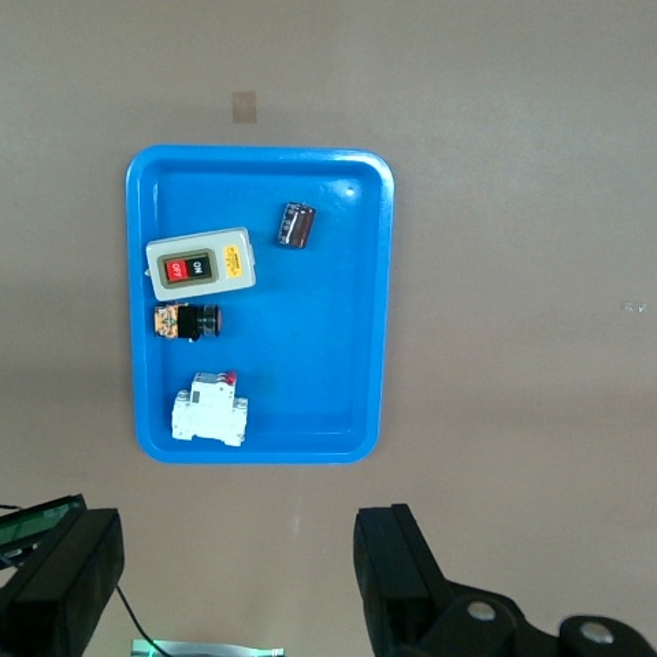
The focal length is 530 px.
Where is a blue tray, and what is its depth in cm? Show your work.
Location: (300, 341)
Edges: (254, 463), (260, 148)
Size in the image = √((260 - 254)² + (463 - 148)²) = 315 px
True size ≈ 32.9 cm
Depth = focal length × true size / size in the image = 530 × 32.9 / 315 = 55.4 cm
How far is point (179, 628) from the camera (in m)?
0.666
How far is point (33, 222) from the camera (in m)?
0.546
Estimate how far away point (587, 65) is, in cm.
52.6
